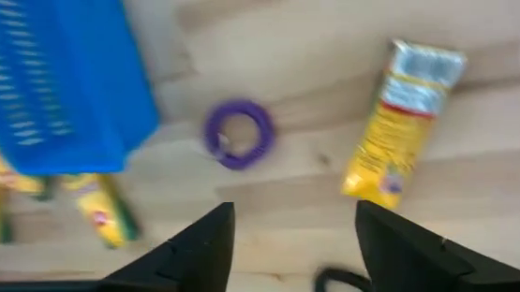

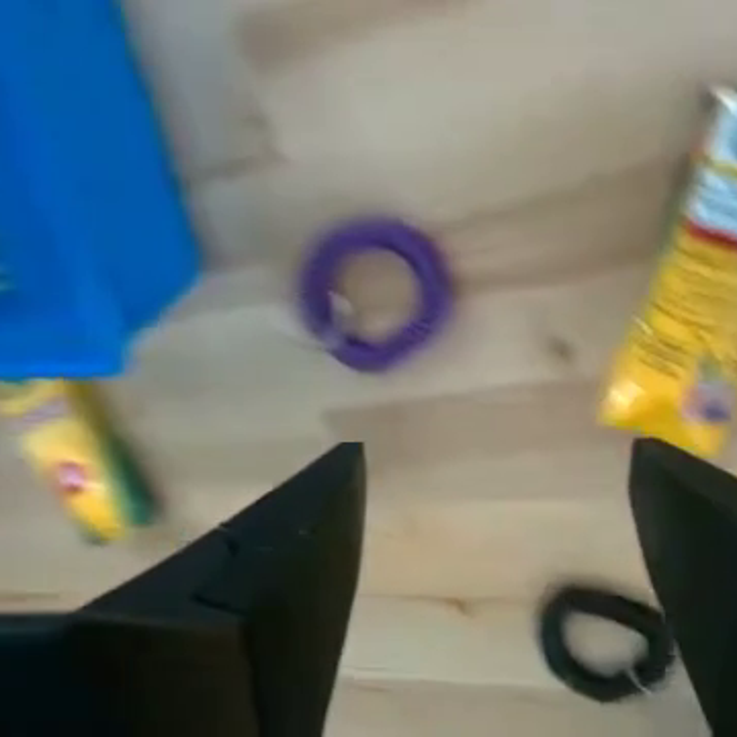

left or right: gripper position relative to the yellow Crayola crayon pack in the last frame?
Right
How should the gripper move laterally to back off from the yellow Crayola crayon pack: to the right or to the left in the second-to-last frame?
Right
